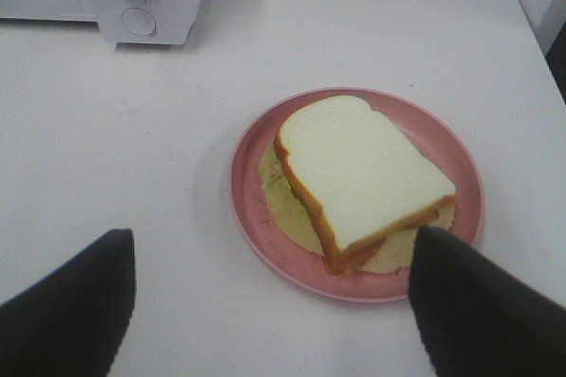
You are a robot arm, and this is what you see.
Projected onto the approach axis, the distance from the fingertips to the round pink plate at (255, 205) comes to twenty-five centimetres.
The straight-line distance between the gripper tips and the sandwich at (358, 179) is twenty-five centimetres.
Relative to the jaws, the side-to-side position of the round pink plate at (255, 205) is one centimetre to the left.
